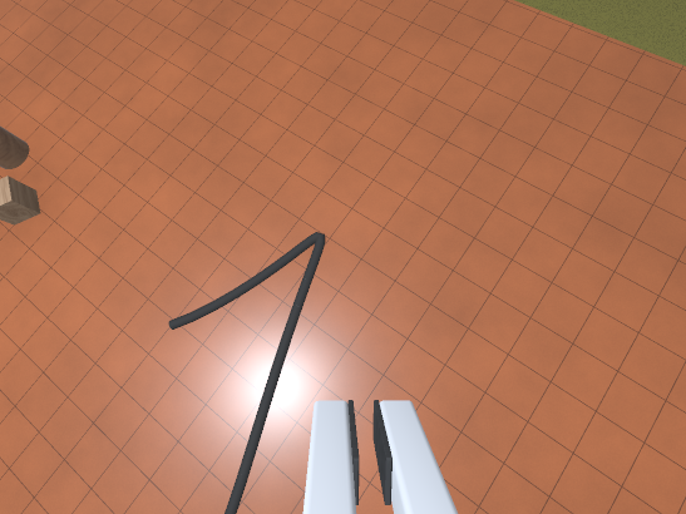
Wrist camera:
camera depth of pixel (396, 147): 0.249 m
viewer distance to the cube @ (9, 201): 0.241 m
pixel (226, 250) to the cube @ (9, 201) straight line: 0.157 m
distant one of pixel (630, 258), pixel (87, 147): Pixel (87, 147)
range to pixel (226, 250): 0.238 m
camera-to-pixel (36, 280) distance: 0.244 m
pixel (669, 354) observed depth: 0.193 m
